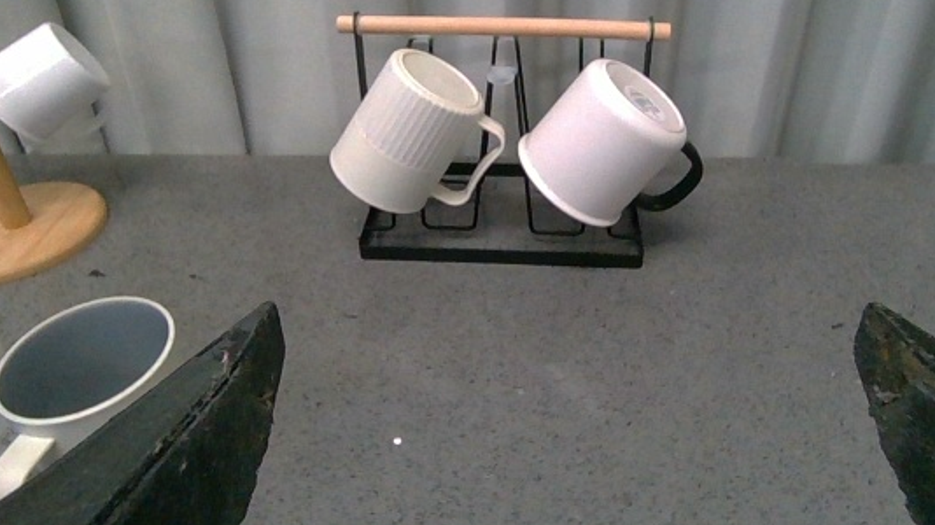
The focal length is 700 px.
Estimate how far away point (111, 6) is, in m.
0.606
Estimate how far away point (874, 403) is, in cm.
9.4
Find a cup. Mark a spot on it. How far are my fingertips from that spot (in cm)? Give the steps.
Where the fingertips would meet: at (553, 320), depth ~ 10.0 cm
Cup: at (421, 111), depth ~ 47.1 cm
Forward = object depth - fingertip depth = 47.1 - 10.0 = 37.1 cm
Right of the fingertips ~ -6.0 cm
Down from the fingertips ~ -5.8 cm
Total distance = sqrt(forward**2 + right**2 + down**2) = sqrt(37.1**2 + (-6.0)**2 + (-5.8)**2) = 38.0 cm
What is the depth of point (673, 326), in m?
0.494
